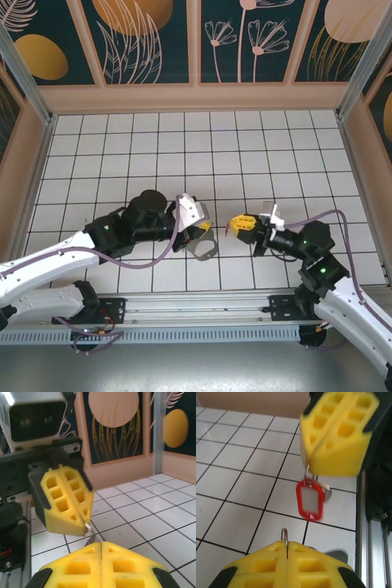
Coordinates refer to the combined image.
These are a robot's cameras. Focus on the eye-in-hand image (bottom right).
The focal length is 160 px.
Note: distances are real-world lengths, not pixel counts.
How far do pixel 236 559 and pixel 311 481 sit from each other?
0.258 metres

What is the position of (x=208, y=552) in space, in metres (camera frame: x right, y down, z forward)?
(-0.165, 0.122, 0.301)

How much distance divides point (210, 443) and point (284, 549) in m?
0.532

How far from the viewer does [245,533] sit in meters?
0.327

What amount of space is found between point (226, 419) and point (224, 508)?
0.391 metres

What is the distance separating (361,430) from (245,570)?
9.7 cm

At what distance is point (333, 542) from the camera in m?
0.322

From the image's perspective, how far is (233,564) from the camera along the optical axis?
0.065 m

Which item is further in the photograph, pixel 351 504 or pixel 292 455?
pixel 292 455

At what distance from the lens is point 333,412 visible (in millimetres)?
110

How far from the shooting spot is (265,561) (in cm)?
7.1

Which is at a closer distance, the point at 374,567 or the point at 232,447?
the point at 374,567

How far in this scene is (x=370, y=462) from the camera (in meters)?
0.135

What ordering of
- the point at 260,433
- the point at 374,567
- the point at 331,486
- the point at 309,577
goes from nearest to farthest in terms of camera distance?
the point at 309,577, the point at 374,567, the point at 331,486, the point at 260,433

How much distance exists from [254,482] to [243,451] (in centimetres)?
13.1

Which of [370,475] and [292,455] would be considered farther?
[292,455]

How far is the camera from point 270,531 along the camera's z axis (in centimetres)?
33.1

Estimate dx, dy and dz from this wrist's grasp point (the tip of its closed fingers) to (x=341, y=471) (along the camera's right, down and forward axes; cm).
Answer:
(3.7, -4.7, 1.8)

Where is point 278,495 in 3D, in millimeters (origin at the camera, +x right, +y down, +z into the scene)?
(-37, 13, 387)

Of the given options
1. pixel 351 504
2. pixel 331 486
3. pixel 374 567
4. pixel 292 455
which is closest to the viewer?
pixel 374 567

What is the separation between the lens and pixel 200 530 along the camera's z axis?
1.073 ft

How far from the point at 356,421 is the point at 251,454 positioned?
0.407m

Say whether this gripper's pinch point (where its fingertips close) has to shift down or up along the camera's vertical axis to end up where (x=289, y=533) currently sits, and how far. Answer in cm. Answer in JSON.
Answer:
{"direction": "down", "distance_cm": 5.4}

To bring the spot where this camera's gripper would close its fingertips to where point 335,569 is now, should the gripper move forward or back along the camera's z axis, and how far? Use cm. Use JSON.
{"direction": "back", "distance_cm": 3.0}

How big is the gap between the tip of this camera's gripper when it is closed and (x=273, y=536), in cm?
24.2

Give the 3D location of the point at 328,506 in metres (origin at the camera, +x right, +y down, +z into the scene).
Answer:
(0.079, 0.038, 0.371)

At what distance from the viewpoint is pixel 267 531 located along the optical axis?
331 millimetres
